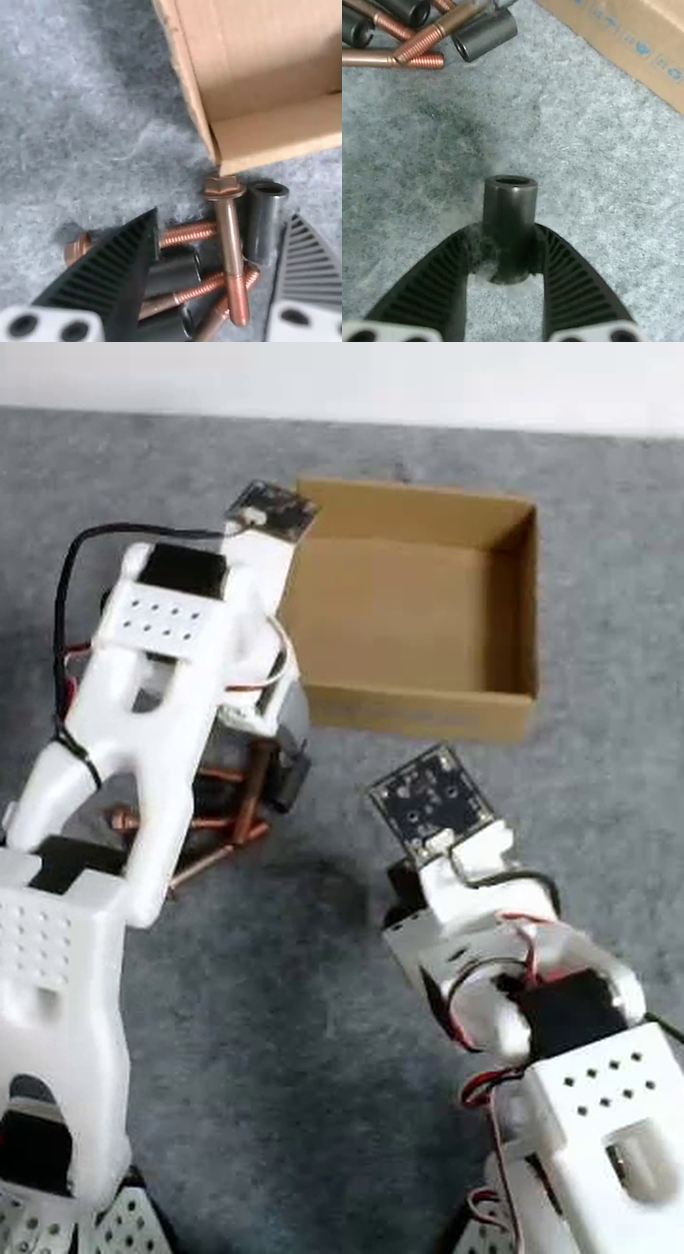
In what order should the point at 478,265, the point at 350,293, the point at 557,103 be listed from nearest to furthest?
the point at 478,265 → the point at 350,293 → the point at 557,103

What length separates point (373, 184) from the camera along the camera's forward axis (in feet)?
0.567

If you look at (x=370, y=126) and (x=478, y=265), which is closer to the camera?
(x=478, y=265)

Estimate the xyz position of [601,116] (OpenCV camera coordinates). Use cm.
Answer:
(5.5, -3.4, 19.8)

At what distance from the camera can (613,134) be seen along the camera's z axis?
19.6 cm

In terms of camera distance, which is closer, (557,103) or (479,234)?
(479,234)

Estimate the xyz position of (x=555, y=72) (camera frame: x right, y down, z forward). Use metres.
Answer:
(0.027, -0.061, 0.199)

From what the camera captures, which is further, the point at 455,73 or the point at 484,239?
the point at 455,73

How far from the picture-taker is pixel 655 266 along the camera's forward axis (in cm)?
18.3

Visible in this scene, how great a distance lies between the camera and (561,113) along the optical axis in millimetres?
195

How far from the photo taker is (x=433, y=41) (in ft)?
0.592

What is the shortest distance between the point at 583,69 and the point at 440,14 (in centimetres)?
9.3

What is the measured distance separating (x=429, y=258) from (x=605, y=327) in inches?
2.22

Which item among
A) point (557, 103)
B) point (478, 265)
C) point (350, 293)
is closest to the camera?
point (478, 265)

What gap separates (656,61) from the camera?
0.580ft

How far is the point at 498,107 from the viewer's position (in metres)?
0.190

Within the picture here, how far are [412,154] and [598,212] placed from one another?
110 mm

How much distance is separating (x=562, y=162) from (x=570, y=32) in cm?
8.6

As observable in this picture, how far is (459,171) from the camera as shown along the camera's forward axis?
0.591 feet

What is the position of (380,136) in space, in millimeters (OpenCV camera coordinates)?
(-72, -19, 178)

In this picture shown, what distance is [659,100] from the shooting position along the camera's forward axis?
20.3cm

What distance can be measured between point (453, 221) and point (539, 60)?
4.34 inches

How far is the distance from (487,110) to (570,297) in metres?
0.126
